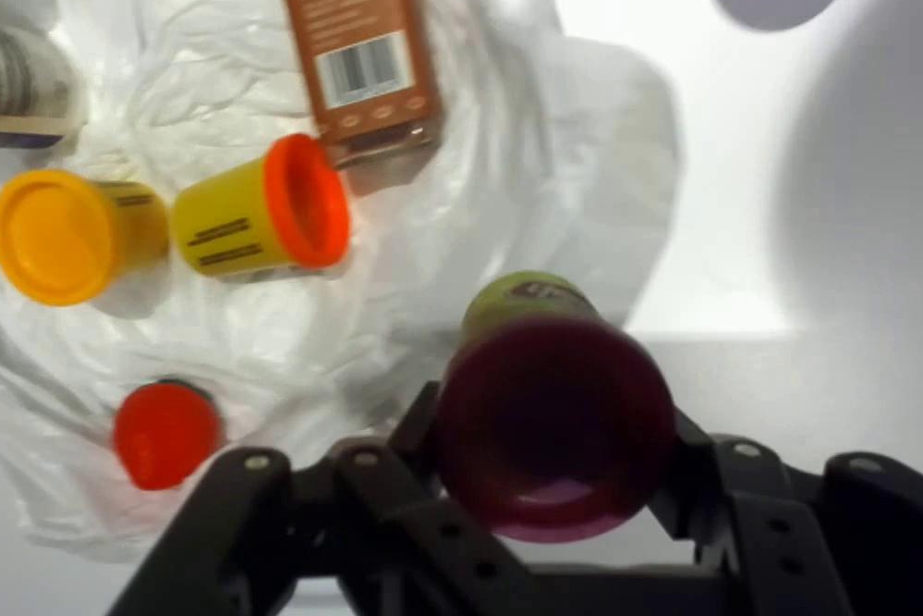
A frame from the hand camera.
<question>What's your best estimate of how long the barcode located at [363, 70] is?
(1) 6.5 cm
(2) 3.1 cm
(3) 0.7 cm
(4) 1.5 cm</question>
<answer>2</answer>
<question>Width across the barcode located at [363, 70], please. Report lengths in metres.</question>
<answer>0.017 m</answer>
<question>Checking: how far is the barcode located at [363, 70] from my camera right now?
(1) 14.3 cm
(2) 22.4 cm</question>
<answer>2</answer>
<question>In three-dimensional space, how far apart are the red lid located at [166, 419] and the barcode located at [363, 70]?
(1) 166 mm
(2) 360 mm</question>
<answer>1</answer>
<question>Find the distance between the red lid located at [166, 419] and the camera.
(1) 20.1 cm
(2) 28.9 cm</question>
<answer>2</answer>
